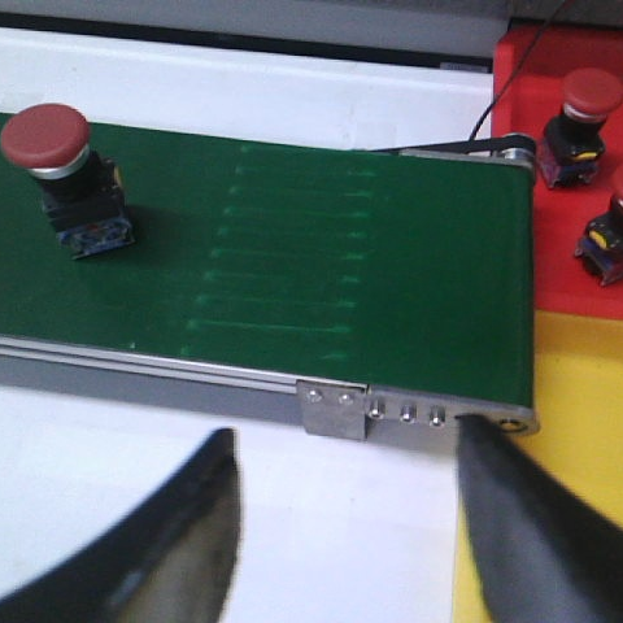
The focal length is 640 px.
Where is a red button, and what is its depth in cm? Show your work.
Pixel: (44, 136)
Edge pixels: (0, 136), (88, 136)
Apparent span = 88 − 0 = 88 px
Actual span ≈ 3.8 cm
Depth = focal length × actual span / apparent span = 640 × 3.8 / 88 = 27.6 cm
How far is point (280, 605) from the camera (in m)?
0.312
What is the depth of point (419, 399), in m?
0.295
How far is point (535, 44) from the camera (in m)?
0.487
